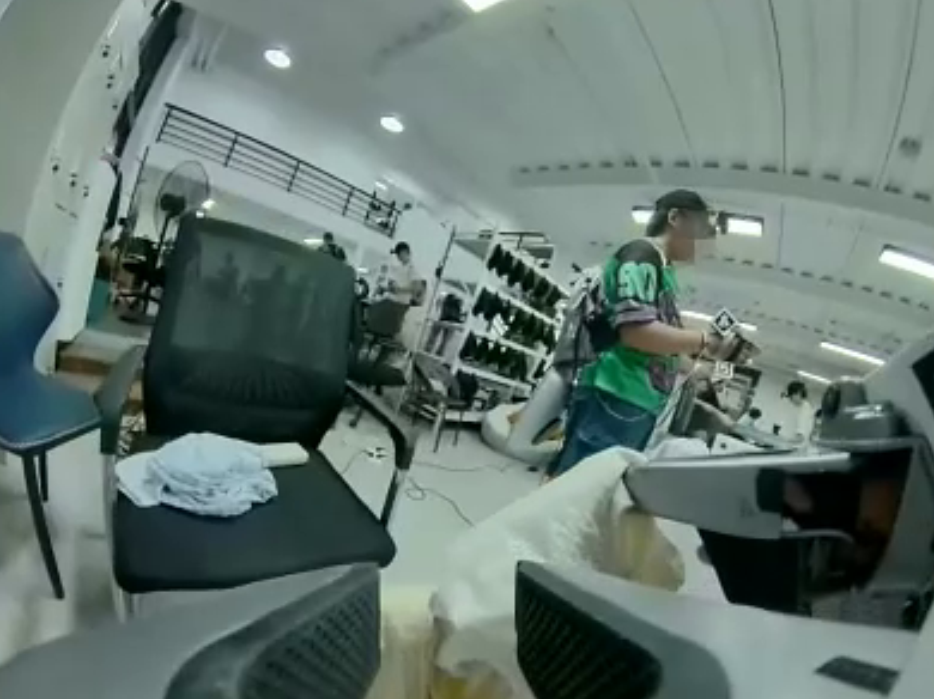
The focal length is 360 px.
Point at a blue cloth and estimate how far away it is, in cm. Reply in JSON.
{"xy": [599, 420], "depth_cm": 114.6}
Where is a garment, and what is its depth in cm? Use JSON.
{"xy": [638, 276], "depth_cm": 104.2}
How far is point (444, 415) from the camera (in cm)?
318.8
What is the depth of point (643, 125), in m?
2.23
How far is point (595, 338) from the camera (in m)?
1.18
